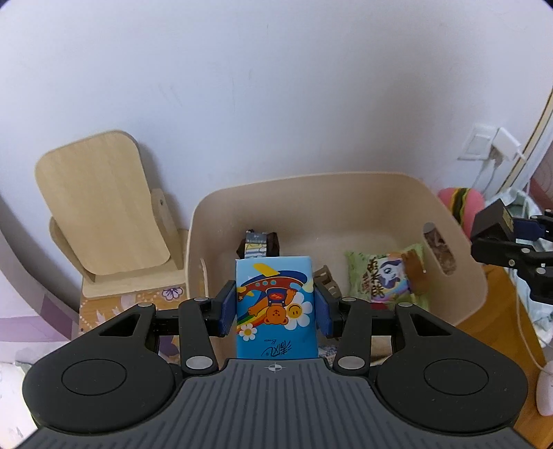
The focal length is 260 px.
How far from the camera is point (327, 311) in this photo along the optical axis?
0.339 feet

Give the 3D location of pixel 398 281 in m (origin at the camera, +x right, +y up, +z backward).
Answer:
(0.123, -0.051, -0.241)

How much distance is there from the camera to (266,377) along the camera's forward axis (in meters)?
0.057

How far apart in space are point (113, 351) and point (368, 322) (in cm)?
8.3

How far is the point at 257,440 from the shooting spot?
37mm

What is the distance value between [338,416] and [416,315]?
56 millimetres

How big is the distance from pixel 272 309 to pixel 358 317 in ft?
0.163

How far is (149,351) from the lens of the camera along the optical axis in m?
0.061

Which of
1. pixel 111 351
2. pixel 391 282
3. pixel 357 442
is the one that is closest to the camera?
pixel 357 442

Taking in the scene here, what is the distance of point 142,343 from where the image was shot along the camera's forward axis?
6.5cm

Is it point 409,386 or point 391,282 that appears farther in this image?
point 391,282

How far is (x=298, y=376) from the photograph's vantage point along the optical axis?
0.057 m

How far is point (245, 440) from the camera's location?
37 mm

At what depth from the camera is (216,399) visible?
0.048m

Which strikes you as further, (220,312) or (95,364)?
(220,312)

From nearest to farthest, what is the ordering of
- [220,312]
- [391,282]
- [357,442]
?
[357,442]
[220,312]
[391,282]

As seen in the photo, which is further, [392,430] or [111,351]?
[111,351]

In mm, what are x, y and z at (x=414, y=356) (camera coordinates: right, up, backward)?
(38, -35, -58)

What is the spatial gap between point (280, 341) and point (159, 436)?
86 mm

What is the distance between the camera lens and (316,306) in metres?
0.121

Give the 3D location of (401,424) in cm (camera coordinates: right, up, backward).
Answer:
(2.6, -4.0, -3.8)

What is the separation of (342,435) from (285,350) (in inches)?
3.11
